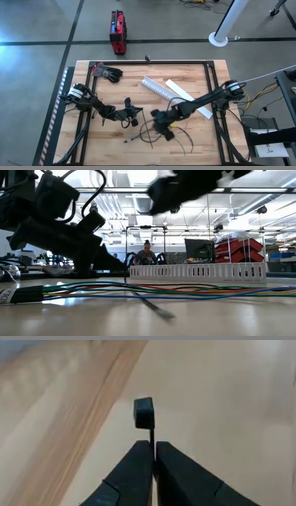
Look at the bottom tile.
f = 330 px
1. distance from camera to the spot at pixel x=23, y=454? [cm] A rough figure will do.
Approximately 17 cm.
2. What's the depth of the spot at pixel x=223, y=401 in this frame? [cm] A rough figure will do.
Roughly 19 cm from the viewpoint.
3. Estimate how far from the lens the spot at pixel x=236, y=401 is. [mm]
Roughly 187 mm from the viewpoint.
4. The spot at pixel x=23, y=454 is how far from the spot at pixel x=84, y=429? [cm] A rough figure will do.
Just about 3 cm.
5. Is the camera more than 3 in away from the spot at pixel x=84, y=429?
Yes
